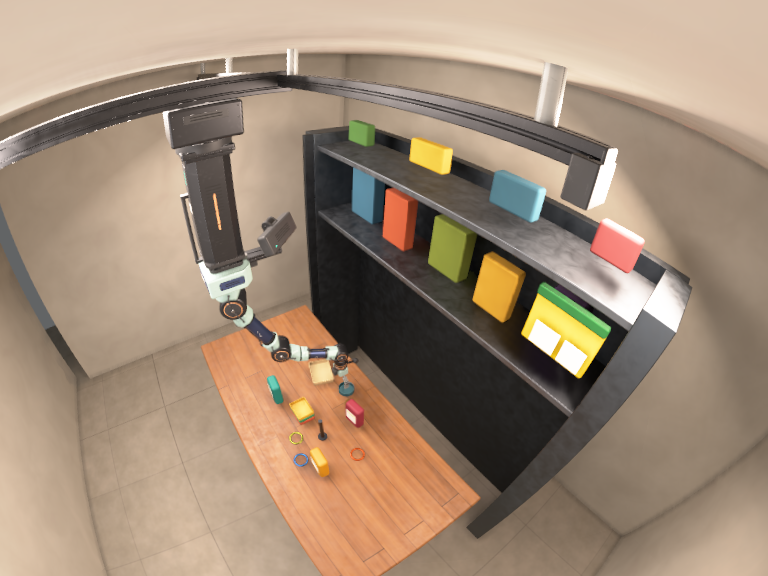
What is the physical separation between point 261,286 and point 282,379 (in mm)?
1709

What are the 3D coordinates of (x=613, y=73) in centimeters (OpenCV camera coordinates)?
(20.2, -18.9, 22.2)

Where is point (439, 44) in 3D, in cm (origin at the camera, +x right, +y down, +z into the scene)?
(7.5, -33.0, 39.3)

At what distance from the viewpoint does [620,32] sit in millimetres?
80

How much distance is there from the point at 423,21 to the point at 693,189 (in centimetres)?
156.6

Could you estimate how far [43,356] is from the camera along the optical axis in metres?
1.924

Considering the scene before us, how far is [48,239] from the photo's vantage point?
1793 millimetres

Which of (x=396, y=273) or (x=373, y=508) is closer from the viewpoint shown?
(x=373, y=508)

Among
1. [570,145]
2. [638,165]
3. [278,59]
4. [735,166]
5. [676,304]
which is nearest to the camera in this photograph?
[570,145]

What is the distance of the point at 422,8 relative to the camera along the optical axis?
5.08 inches

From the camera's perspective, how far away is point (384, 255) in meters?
1.787

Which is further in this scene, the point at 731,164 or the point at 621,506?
the point at 621,506

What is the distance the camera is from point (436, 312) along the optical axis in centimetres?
209.1

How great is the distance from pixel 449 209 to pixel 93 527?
3.124 m

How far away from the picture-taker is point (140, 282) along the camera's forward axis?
252.3 centimetres

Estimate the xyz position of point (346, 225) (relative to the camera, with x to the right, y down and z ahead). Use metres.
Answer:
(-0.219, -0.365, 2.024)

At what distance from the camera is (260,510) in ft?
6.399

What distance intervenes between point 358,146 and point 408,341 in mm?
1353

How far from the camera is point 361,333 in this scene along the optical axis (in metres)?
3.054

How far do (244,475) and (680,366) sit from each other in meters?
2.796

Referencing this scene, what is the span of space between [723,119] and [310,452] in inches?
65.06

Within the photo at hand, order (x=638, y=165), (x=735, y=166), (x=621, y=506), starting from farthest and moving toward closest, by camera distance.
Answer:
(x=621, y=506) → (x=638, y=165) → (x=735, y=166)

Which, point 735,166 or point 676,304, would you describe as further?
point 735,166
